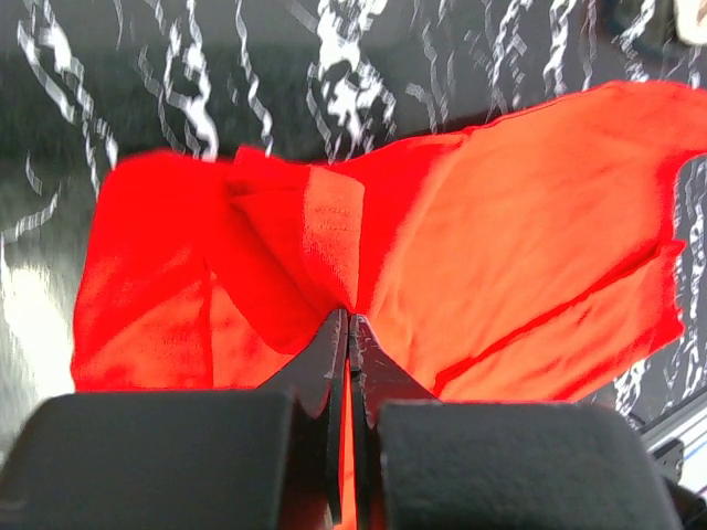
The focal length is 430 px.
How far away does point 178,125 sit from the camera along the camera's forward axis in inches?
9.74

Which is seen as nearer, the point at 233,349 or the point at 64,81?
the point at 64,81

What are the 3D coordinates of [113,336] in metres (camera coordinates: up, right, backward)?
(-0.038, -0.137, -0.241)

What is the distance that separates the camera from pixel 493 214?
371 mm

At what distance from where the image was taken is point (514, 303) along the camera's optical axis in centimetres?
40.1

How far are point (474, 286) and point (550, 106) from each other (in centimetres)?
17.6

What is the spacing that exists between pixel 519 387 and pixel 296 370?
382 millimetres

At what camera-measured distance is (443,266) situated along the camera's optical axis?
1.159 ft

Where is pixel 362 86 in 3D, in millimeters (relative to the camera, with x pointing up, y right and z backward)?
(127, 5, -298)

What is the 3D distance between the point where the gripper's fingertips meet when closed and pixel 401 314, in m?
0.20

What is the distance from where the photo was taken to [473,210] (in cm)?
36.0

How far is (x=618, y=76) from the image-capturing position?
0.42 metres

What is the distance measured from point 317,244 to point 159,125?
15.1 centimetres

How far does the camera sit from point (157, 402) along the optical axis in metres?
0.03

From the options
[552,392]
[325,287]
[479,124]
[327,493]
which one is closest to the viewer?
[327,493]

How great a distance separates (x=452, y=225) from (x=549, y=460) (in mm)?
331

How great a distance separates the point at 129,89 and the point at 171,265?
0.10 m

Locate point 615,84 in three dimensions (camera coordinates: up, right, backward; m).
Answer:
(0.183, 0.259, -0.423)

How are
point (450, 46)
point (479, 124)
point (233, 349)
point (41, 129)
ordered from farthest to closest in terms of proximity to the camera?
point (479, 124) → point (450, 46) → point (233, 349) → point (41, 129)

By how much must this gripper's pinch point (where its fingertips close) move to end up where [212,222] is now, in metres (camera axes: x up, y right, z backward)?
(0.045, -0.077, -0.090)

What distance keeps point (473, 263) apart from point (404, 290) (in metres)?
0.07

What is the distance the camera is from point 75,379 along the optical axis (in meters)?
0.24

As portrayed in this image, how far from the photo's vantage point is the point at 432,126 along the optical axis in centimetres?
33.0

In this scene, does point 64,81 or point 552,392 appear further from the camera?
point 552,392

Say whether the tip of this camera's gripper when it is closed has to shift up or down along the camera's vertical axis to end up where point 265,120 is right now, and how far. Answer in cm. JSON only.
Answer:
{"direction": "up", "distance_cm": 11.3}

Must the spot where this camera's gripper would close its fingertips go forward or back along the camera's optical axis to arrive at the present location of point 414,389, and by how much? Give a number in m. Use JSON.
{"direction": "back", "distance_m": 0.066}

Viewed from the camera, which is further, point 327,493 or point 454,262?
point 454,262
